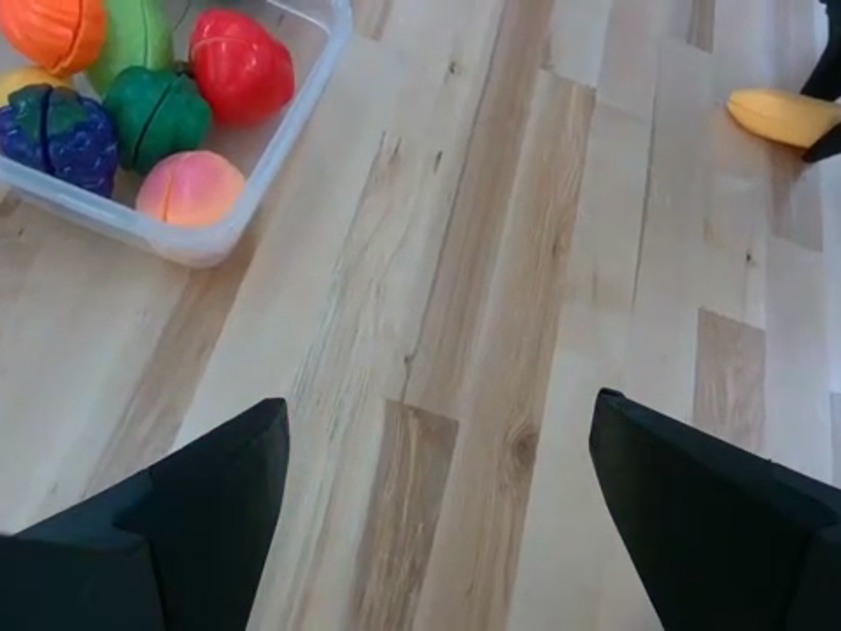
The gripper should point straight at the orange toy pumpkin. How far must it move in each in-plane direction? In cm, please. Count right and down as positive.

-16.2, -9.4

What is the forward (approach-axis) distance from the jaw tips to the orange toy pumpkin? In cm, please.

19.1

